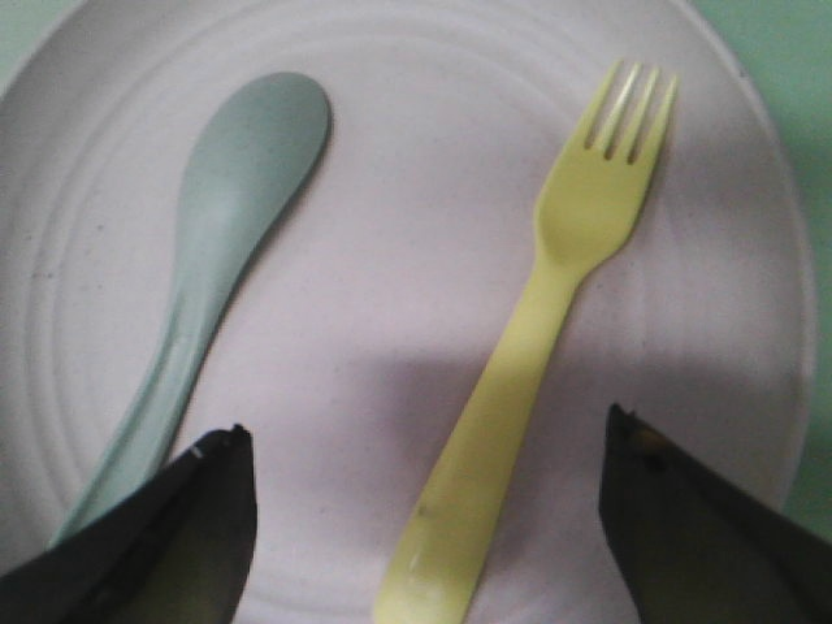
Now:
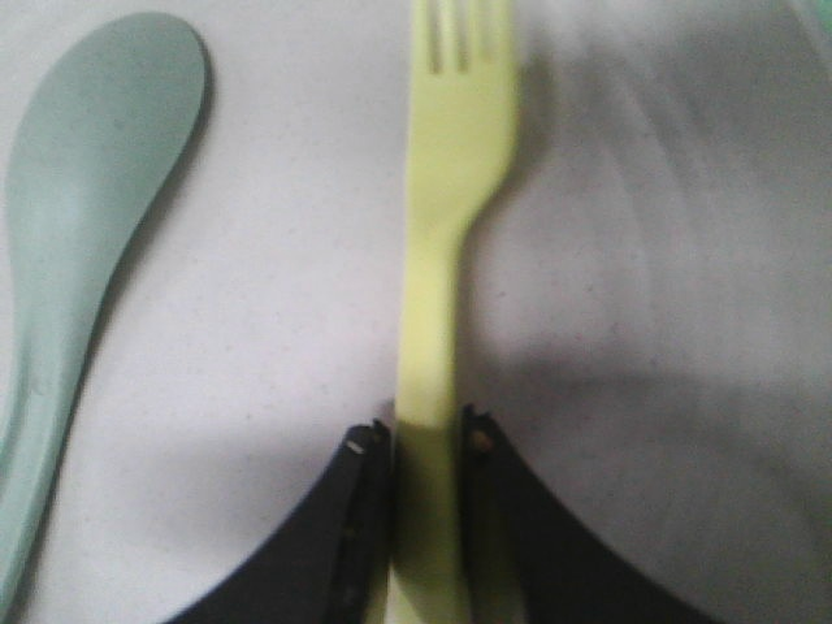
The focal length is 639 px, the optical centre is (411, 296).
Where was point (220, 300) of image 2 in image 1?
[322, 284]
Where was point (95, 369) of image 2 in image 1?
[224, 327]
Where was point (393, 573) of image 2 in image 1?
moved
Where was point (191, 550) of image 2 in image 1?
[280, 471]
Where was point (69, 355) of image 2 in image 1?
[210, 313]
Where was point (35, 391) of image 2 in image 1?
[180, 338]
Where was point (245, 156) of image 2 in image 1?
[352, 180]
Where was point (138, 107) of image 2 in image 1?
[285, 138]
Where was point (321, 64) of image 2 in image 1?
[416, 119]
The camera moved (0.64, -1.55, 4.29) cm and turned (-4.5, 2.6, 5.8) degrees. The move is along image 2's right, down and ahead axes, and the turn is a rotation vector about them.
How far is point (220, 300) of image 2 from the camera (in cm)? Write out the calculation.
Same point in image 1: (322, 284)
Lens distortion: small
With the camera's turn undone = (322, 284) rotated by (4.5, -2.6, -5.8) degrees = (289, 244)
Shift in x = 289 - 220 = 69 px
Pixels from centre = 289 - 411 = -122 px
Depth = (focal length * move right - pixels from centre * move ahead) / shift = (639 * 0.64 - (-122) * 4.29) / 69 = (408.96 - (-523.38)) / 69 = 932.34 / 69 = 13.5 cm
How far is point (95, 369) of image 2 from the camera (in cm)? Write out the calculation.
Same point in image 1: (224, 327)
Lens distortion: small
With the camera's turn undone = (224, 327) rotated by (4.5, -2.6, -5.8) degrees = (194, 297)
Shift in x = 194 - 95 = 99 px
Pixels from centre = 194 - 411 = -217 px
Depth = (focal length * move right - pixels from centre * move ahead) / shift = (639 * 0.64 - (-217) * 4.29) / 99 = (408.96 - (-930.93)) / 99 = 1339.89 / 99 = 13.5 cm
